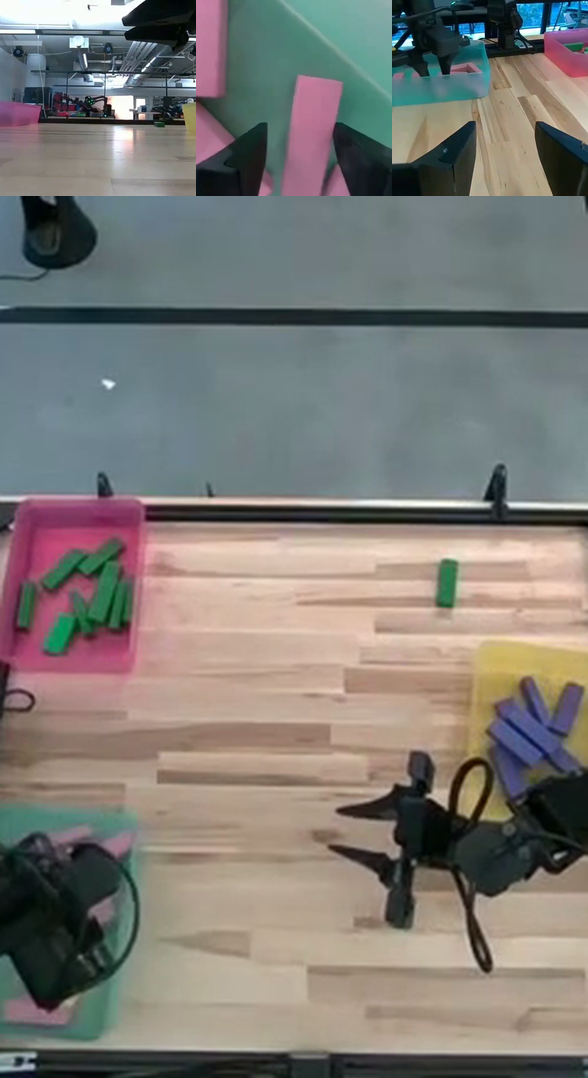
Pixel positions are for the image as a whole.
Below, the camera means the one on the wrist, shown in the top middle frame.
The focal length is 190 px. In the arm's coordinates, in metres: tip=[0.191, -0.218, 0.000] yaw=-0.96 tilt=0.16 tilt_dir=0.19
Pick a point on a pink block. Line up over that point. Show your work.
Pink block: pixel (310, 135)
Going straight down, the gripper lands at: (302, 131)
Error right in the picture ≈ 0.002 m
Error up in the picture ≈ 0.001 m
Picture right, in the arm's axes = (cos(yaw), sin(yaw)) = (cos(-0.96), sin(-0.96)) = (0.574, -0.819)
Picture up, in the arm's axes = (-sin(yaw), cos(yaw)) = (0.819, 0.574)
Move = error right × picture right + error up × picture up = 0.002 × (0.574, -0.819) + 0.001 × (0.819, 0.574) = (0.002, -0.001) m
Goal = tip + move = (0.191, -0.218) + (0.002, -0.001) = (0.193, -0.219) m
Length of the move = √(0.002² + (-0.001)²) = 0.002 m
Lined up before moving (within 0.02 m)? 0.002 < 0.02, so yes
